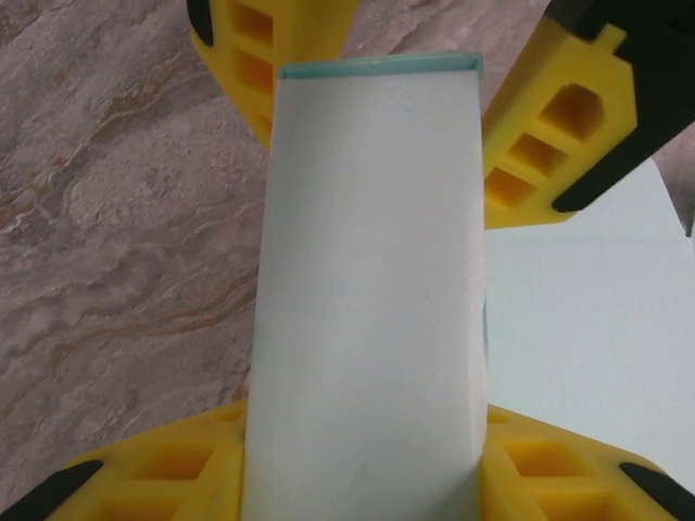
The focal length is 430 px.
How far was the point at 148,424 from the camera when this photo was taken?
168 millimetres

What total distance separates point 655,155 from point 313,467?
7.62 inches

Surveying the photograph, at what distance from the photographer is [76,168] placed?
0.659 ft

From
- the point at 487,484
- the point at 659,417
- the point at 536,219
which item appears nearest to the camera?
the point at 487,484

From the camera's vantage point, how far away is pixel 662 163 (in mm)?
179

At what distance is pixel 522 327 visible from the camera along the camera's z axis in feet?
0.545

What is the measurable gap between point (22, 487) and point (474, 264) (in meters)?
0.198

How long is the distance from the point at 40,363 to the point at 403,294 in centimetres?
18.1

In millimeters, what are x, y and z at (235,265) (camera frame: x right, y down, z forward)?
(-50, 2, 182)

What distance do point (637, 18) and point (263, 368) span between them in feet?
0.255

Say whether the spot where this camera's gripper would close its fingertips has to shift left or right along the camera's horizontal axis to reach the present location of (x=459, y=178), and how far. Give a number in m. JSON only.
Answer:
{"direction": "right", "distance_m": 0.017}

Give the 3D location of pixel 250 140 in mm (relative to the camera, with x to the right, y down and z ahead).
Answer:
(-47, -56, 197)

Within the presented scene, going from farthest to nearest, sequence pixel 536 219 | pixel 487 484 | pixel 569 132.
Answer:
1. pixel 536 219
2. pixel 569 132
3. pixel 487 484

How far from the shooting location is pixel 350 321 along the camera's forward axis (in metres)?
0.069

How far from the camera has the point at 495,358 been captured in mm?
164

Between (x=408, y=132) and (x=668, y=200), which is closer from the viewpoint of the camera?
(x=408, y=132)

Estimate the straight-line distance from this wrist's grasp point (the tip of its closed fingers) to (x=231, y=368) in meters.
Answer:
0.093

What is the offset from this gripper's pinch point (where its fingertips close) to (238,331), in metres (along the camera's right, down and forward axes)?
(-0.048, -0.006, 0.082)

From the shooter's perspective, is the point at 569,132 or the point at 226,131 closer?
the point at 569,132

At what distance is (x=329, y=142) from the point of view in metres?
0.078

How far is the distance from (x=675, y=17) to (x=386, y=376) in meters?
0.067

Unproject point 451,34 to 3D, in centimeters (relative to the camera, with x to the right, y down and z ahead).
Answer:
(4.7, -10.9, 20.4)

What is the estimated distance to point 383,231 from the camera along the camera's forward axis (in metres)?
0.072

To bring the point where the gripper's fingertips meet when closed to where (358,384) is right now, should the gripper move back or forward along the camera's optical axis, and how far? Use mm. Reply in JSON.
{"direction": "back", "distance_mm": 27}

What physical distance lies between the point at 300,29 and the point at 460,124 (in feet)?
0.136

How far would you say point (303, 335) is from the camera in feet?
0.226

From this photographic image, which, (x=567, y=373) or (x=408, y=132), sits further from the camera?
(x=567, y=373)
